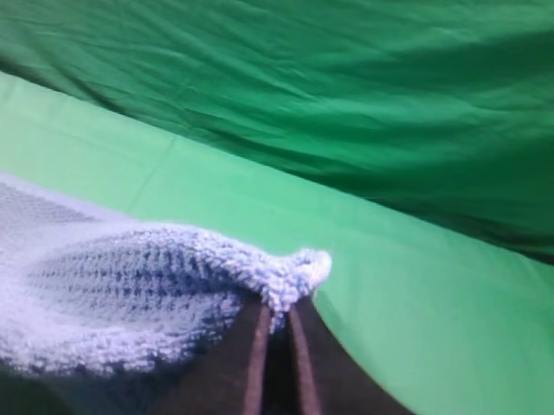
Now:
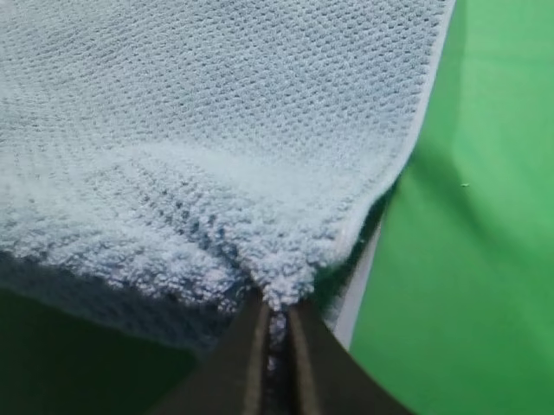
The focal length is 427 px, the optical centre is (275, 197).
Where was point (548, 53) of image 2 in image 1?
out of view
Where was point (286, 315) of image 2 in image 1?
on the gripper
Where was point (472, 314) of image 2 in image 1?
out of view
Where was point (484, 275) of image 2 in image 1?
out of view
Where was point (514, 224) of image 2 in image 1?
out of view
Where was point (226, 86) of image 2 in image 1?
out of view
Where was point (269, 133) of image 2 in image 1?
out of view
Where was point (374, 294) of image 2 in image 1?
out of view
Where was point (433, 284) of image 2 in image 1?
out of view
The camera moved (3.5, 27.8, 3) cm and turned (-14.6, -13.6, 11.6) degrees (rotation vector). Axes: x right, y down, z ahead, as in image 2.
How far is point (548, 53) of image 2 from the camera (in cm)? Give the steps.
Match in image 1: out of view, so can't triangulate
Depth by eye ≈ 29.6 cm
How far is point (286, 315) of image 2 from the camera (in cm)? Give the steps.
Match in image 1: it moves with the camera, so can't triangulate
Depth by eye ≈ 10.3 cm
